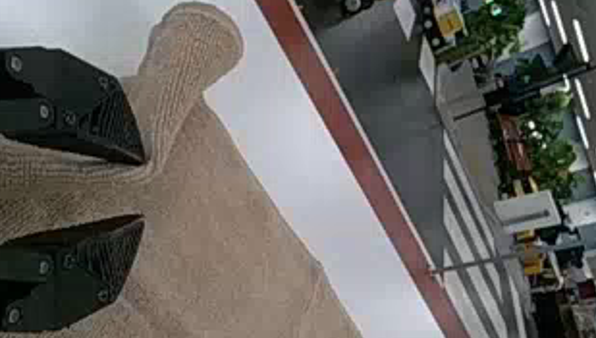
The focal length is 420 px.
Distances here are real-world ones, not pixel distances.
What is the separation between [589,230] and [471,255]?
663.8 centimetres

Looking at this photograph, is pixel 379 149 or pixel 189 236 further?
pixel 379 149

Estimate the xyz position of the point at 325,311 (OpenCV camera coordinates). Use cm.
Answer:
(2.5, 13.4, 38.7)

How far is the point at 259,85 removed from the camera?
17.09 inches

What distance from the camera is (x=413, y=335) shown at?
56.6 centimetres

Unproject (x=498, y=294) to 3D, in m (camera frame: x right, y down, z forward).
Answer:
(2.759, 1.730, 5.725)

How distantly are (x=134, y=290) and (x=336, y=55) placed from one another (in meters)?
3.224

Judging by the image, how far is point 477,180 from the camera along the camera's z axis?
7.034m

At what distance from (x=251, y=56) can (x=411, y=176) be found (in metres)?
3.694

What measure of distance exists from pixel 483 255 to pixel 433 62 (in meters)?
3.604

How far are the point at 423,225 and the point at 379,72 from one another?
61.53 inches

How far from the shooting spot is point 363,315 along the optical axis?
45.9 centimetres

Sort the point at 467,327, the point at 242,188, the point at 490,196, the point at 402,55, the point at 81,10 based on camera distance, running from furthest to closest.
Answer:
the point at 490,196
the point at 402,55
the point at 467,327
the point at 242,188
the point at 81,10

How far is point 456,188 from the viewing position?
5.604m

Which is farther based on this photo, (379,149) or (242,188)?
(379,149)

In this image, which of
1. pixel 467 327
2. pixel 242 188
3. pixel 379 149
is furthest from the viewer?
pixel 467 327

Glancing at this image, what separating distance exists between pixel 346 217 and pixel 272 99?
0.552ft

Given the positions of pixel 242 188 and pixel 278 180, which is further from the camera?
pixel 278 180

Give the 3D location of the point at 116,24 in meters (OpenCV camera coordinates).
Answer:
(-0.127, -0.101, 0.293)

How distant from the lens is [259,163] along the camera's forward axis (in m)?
0.386

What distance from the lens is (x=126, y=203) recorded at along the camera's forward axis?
0.779 feet

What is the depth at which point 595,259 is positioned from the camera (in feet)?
30.039

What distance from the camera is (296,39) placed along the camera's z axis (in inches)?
106.61
